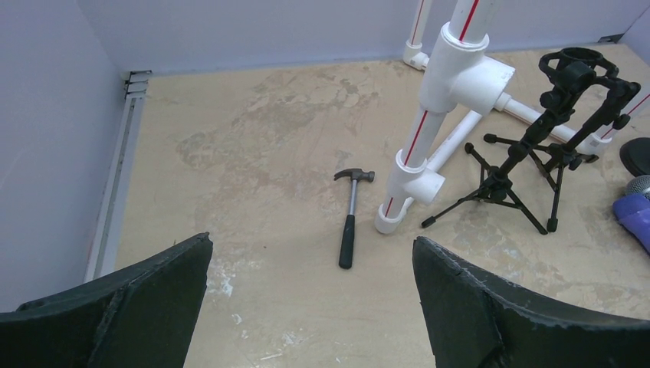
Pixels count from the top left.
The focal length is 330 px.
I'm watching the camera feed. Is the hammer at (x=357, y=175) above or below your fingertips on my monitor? above
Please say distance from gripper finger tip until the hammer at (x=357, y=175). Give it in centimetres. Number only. 39.2
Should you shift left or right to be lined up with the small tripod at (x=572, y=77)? right
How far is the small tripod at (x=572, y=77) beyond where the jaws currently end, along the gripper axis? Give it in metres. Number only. 0.218
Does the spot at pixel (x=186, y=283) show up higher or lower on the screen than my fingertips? lower
